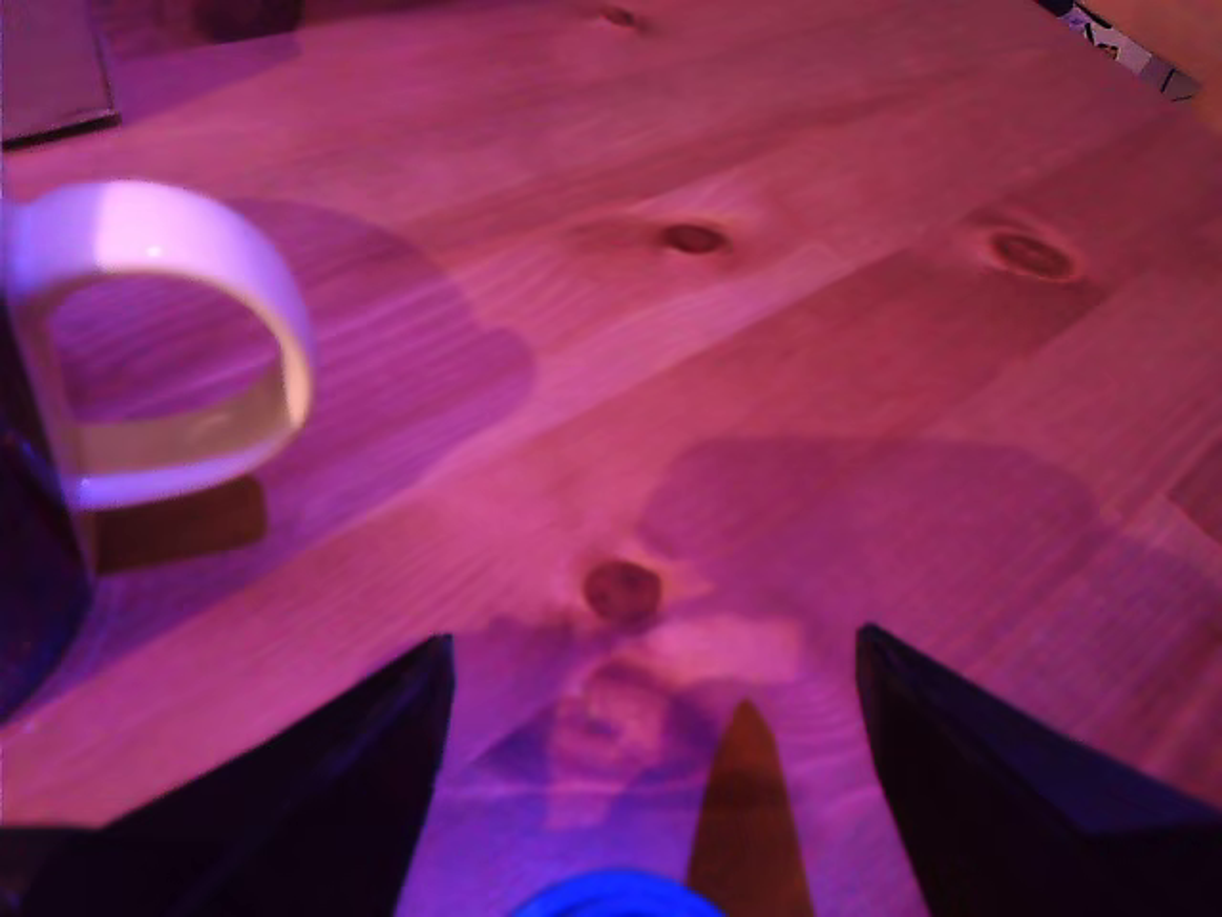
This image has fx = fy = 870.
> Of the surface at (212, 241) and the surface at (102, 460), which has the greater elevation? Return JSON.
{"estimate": "surface at (212, 241)"}
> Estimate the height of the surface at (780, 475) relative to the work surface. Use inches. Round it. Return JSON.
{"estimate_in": 0}
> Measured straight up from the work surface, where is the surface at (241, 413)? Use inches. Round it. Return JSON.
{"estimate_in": 1}
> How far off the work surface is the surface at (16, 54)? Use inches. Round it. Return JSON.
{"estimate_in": 1}
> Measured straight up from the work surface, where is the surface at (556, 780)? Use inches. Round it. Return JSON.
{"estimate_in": 0}
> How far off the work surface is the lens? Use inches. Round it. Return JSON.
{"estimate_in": 6}
